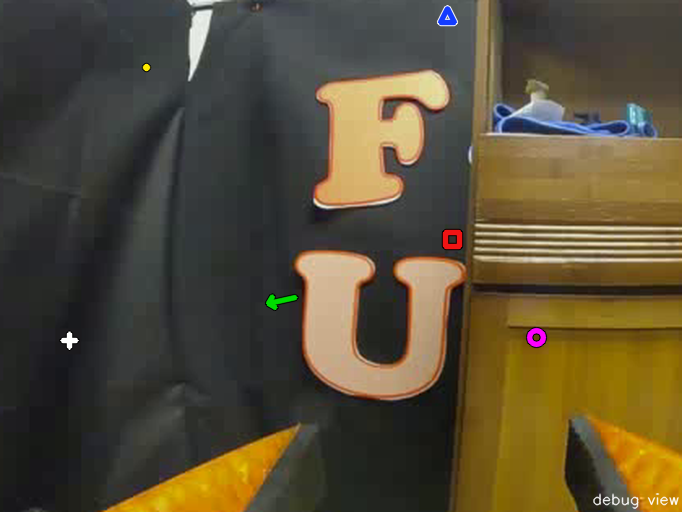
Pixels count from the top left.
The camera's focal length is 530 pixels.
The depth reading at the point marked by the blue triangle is 103.6 cm.
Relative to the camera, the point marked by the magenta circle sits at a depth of 41.2 cm.
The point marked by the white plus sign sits 78.6 cm from the camera.
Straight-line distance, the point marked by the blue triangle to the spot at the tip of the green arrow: 81.5 cm.
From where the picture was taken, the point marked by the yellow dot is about 100.8 cm away.
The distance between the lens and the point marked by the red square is 92.5 cm.
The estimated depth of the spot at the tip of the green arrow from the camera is 105.0 cm.
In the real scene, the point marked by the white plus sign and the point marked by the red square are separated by 71.0 cm, point to point.
